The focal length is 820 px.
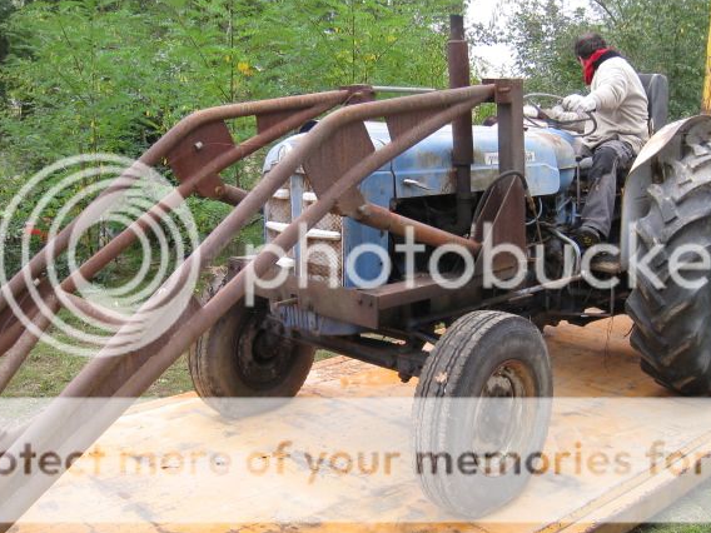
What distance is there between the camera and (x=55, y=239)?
3.01 m

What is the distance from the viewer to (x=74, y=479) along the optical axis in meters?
3.34

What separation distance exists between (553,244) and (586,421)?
0.89 m

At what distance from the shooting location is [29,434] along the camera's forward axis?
6.92 feet

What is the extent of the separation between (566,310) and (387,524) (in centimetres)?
185

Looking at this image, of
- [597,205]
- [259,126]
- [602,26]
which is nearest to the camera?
[259,126]

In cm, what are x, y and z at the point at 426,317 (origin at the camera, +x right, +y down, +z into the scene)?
(31, 22, 360)

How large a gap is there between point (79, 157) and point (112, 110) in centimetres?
49

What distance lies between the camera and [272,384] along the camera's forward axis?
4151 millimetres

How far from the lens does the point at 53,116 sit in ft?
23.4

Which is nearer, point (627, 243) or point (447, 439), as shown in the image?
point (447, 439)

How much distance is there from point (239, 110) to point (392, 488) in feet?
5.30

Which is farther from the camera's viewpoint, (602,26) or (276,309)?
(602,26)

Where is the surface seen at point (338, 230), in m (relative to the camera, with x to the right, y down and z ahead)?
(-0.07, -0.15, 3.46)

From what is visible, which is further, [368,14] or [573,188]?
[368,14]

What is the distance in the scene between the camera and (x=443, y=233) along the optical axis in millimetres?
3268

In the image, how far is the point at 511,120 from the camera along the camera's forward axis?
3.52m

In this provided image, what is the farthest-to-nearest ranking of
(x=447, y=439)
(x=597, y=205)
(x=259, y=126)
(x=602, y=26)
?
1. (x=602, y=26)
2. (x=597, y=205)
3. (x=259, y=126)
4. (x=447, y=439)

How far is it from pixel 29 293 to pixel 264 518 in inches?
45.6

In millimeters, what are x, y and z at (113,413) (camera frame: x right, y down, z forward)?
(-653, 397, 2231)

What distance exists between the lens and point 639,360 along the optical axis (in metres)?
4.85

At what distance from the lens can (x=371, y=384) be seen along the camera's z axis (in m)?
4.50

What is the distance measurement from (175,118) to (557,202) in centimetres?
383
